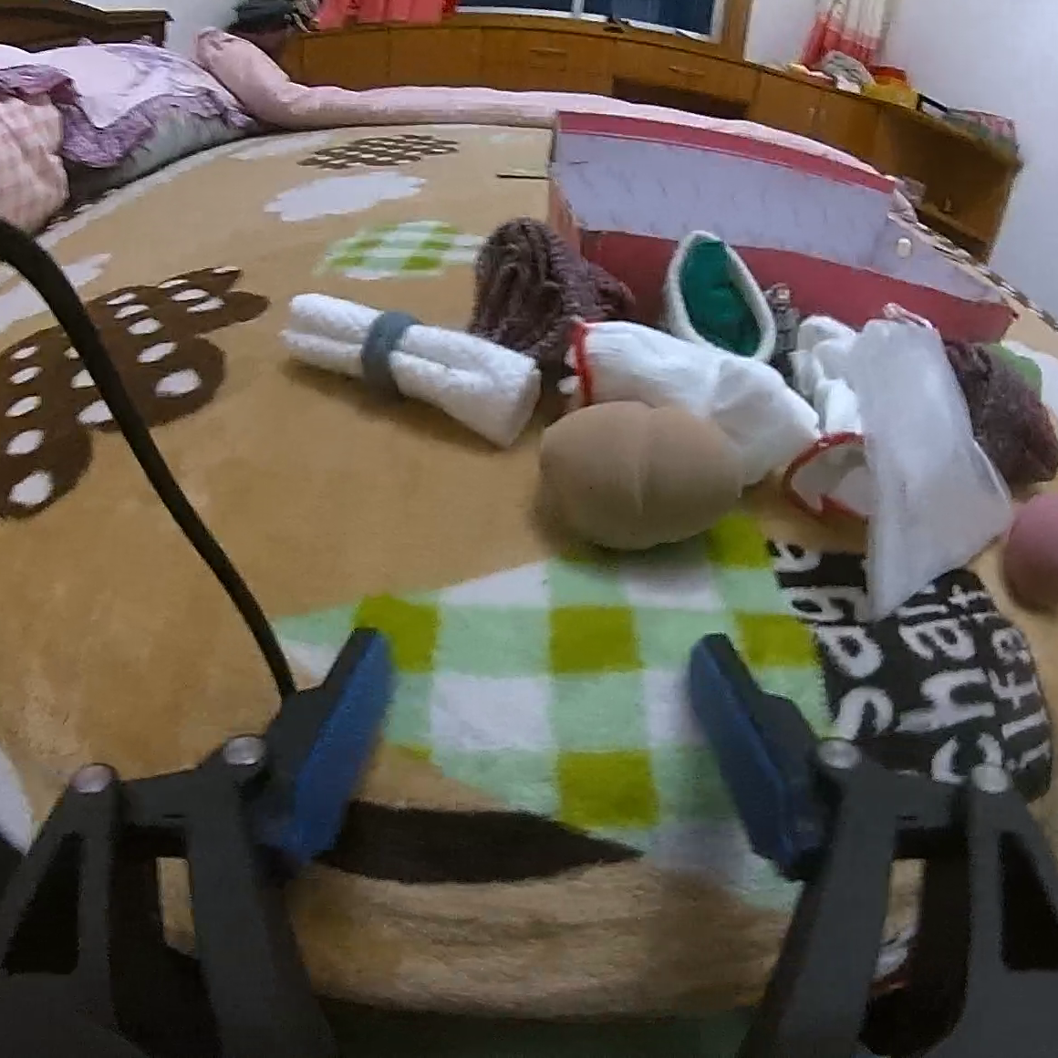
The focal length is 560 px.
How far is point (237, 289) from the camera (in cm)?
28.0
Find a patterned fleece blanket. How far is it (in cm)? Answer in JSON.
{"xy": [102, 565], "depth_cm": 13.1}
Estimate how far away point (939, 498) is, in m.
0.15
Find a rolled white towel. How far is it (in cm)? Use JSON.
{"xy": [413, 365], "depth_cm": 17.9}
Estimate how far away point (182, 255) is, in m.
0.35
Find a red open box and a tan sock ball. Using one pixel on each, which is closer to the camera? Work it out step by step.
Red open box: at (752, 219), depth ≈ 35.2 cm
Tan sock ball: at (640, 473), depth ≈ 13.5 cm
Compare the depths: 13.5 < 35.2
Answer: tan sock ball
